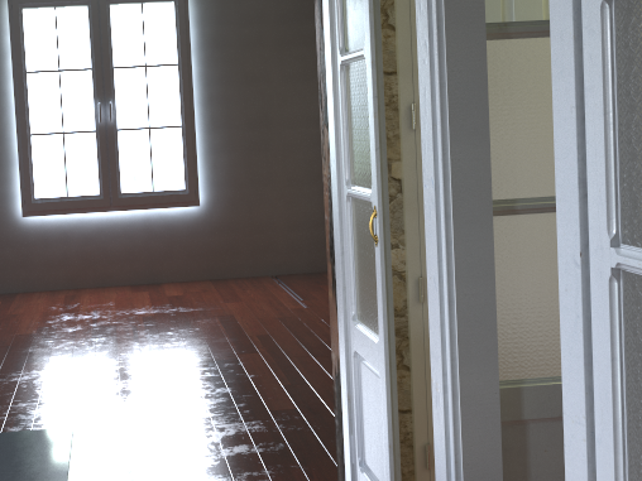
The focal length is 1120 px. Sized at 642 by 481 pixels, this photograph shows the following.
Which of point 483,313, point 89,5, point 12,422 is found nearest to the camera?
point 483,313

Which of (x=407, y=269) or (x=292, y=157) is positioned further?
(x=292, y=157)

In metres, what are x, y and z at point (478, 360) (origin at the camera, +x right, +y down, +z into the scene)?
(0.37, 0.28, 2.72)

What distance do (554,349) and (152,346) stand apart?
15.2ft

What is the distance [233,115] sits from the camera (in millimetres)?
10047

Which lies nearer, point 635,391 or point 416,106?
point 635,391

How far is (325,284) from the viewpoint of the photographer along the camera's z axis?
9.55 metres

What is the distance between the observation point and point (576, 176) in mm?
1890

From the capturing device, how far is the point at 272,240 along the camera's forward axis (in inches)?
403

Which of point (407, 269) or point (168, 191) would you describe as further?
point (168, 191)

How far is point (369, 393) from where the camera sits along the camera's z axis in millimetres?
3638

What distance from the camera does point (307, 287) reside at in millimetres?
9452

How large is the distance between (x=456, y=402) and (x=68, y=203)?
24.5 feet

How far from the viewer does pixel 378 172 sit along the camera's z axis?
130 inches

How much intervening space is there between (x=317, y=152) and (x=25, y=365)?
13.9 feet

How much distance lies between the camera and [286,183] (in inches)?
402

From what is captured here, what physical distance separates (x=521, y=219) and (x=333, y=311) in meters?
1.45

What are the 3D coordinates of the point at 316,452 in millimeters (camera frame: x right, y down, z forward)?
(-23, 896, 4784)

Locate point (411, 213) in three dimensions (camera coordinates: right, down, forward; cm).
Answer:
(31, -9, 396)

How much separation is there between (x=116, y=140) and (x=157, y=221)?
823 mm

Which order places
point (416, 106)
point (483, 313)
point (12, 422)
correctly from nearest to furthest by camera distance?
point (483, 313) → point (416, 106) → point (12, 422)

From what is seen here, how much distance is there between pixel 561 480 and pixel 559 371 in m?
0.28

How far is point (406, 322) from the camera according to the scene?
13.2 ft
